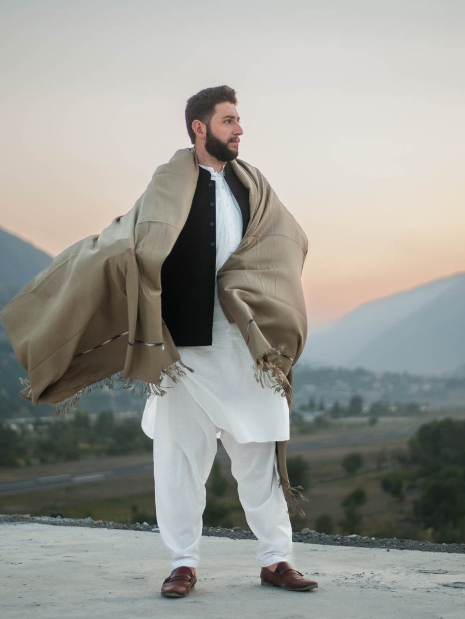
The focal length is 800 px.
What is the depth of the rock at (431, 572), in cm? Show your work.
Edge pixels: (418, 571), (448, 571)
Physical size ≈ 14.7 cm
Size in the image = 448 − 418 = 30 px
Distance from the camera = focal length × physical size ÷ size in the image = 800 × 14.7 ÷ 30 = 392.0 cm
